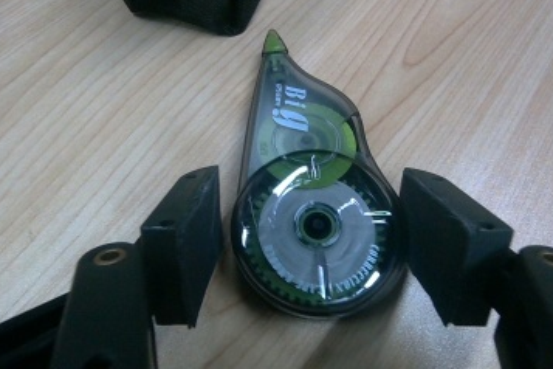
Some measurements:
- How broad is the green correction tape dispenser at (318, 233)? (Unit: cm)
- I'd estimate 4.1 cm.
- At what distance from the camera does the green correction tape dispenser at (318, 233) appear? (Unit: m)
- The green correction tape dispenser at (318, 233) sits about 0.081 m away.
